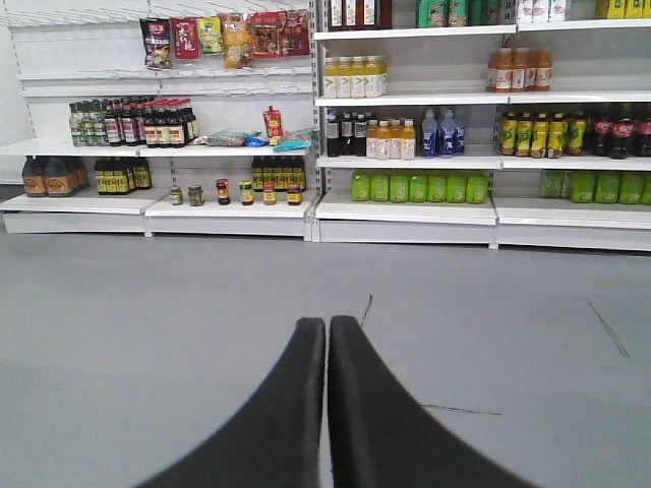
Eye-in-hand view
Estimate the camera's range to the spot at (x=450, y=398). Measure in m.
It's roughly 1.449 m from the lens.
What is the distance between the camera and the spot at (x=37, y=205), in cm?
About 284.3 cm.
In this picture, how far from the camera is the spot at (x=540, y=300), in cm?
Roughly 194.4 cm from the viewpoint.
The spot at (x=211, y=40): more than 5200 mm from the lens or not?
No
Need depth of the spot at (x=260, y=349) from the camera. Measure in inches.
Its depth is about 67.2 in.
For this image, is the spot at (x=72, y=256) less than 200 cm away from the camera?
No
